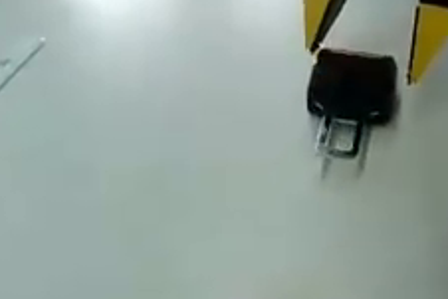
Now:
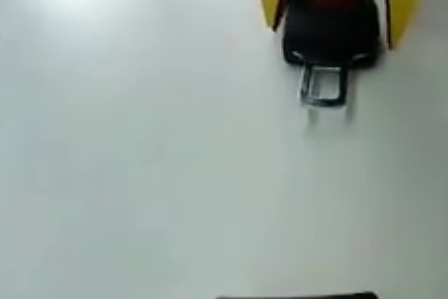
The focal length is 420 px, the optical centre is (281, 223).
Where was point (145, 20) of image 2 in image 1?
[184, 49]
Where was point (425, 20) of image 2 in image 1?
[442, 78]
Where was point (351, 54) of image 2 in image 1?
[368, 111]
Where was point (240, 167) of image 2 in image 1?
[257, 195]
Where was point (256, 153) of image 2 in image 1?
[273, 184]
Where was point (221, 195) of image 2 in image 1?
[236, 217]
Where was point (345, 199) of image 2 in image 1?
[348, 234]
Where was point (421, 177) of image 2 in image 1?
[419, 221]
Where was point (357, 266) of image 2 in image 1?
[352, 294]
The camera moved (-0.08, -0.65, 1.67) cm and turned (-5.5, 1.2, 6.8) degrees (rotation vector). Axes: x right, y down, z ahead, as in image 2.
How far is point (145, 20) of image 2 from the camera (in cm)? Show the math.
Match in image 1: (184, 49)
Lens distortion: too large to triangulate
Estimated depth ≈ 26.0 cm
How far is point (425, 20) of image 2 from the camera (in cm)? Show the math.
Match in image 1: (442, 78)
Lens distortion: too large to triangulate
Estimated depth ≈ 22.9 cm
